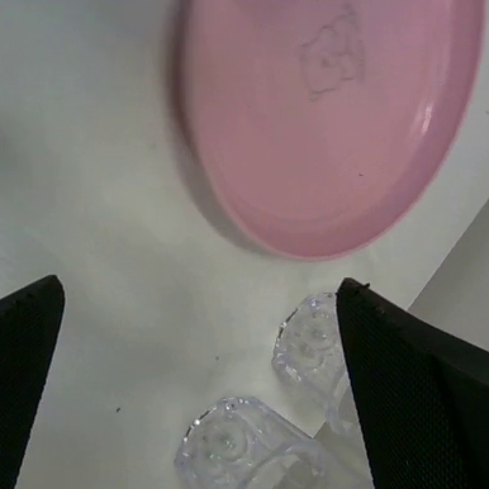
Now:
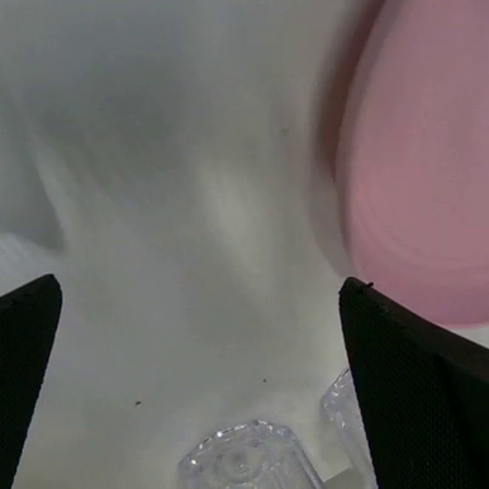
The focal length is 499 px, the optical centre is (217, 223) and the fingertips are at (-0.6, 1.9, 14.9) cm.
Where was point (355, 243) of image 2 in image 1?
[225, 203]
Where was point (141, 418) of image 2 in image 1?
[125, 425]
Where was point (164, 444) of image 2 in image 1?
[154, 447]
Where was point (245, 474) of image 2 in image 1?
[235, 450]
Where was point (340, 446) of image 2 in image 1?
[307, 400]
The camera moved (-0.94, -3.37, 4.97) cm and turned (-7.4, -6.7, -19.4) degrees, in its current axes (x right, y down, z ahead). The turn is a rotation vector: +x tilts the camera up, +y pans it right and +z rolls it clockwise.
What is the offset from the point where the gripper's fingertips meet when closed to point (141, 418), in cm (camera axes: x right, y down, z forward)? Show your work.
Match in image 1: (125, 425)
Lens distortion: small
Without the rotation = (125, 425) rotated by (7.4, 6.7, 19.4) degrees = (138, 322)
Parallax in y = 322 - 418 = -96 px
Pixels from centre = 322 - 223 = 99 px
Depth = (focal length × move down - pixels from centre × move ahead) / parallax = (499 × (-3.37) - 99 × 4.97) / (-96) = (-1681.63 - 492.03) / (-96) = -2173.66 / (-96) = 22.6 cm
Right of the camera = (x - centre x) × depth / focal length = (141 - 217) × 22.6 / 499 = -3.4 cm
Down from the camera = (y - centre y) × depth / focal length = (418 - 223) × 22.6 / 499 = 8.8 cm
Offset = (right, down, depth) - fingertips = (-3.4, 8.8, 22.6) - (-0.6, 1.9, 14.9) = (-2.8, 6.9, 7.7) cm
Between the fingers? no
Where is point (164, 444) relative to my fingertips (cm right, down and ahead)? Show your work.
Match in image 1: (154, 447)
Lens distortion: small
Without the rotation = (154, 447) rotated by (7.4, 6.7, 19.4) degrees = (157, 350)
Parallax in y = 350 - 444 = -94 px
Pixels from centre = 350 - 223 = 127 px
Depth = (focal length × move down - pixels from centre × move ahead) / parallax = (499 × (-3.37) - 127 × 4.97) / (-94) = (-1681.63 - 631.19) / (-94) = -2312.82 / (-94) = 24.6 cm
Right of the camera = (x - centre x) × depth / focal length = (164 - 217) × 24.6 / 499 = -2.6 cm
Down from the camera = (y - centre y) × depth / focal length = (444 - 223) × 24.6 / 499 = 10.9 cm
Offset = (right, down, depth) - fingertips = (-2.6, 10.9, 24.6) - (-0.6, 1.9, 14.9) = (-2.0, 9.0, 9.7) cm
Between the fingers? no
